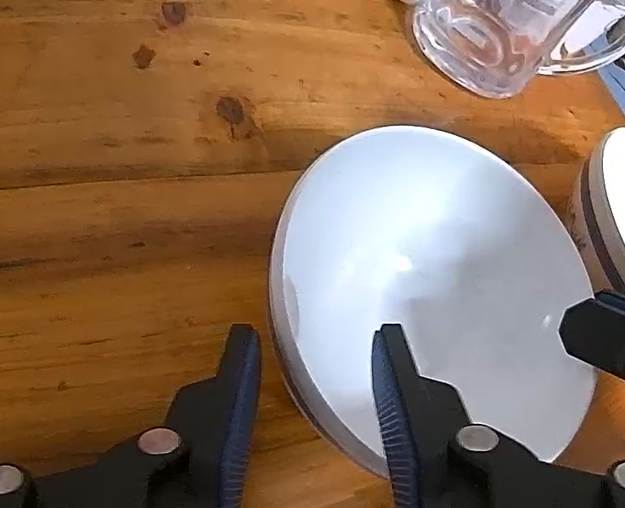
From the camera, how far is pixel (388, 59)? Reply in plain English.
Roughly 0.268 m.
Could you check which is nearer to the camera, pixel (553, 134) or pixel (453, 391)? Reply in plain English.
That's pixel (453, 391).
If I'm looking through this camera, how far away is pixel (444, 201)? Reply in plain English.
Around 0.170 m.
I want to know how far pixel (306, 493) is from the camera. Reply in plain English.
Roughly 0.162 m.
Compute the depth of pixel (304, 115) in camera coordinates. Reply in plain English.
0.229 m from the camera.
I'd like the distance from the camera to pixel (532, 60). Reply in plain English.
Around 0.265 m.
